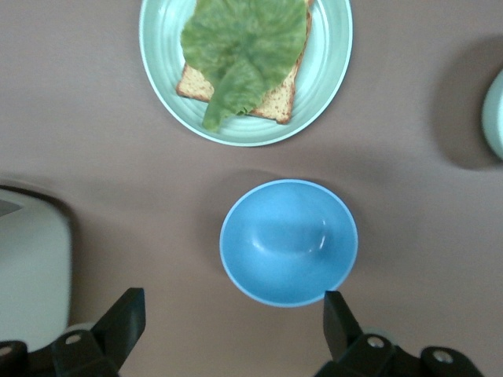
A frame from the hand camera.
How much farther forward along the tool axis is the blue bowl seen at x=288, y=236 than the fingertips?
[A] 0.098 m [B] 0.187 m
B
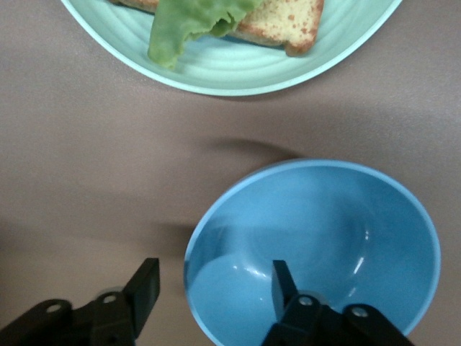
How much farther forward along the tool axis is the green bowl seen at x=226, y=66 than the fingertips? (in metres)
0.009 m
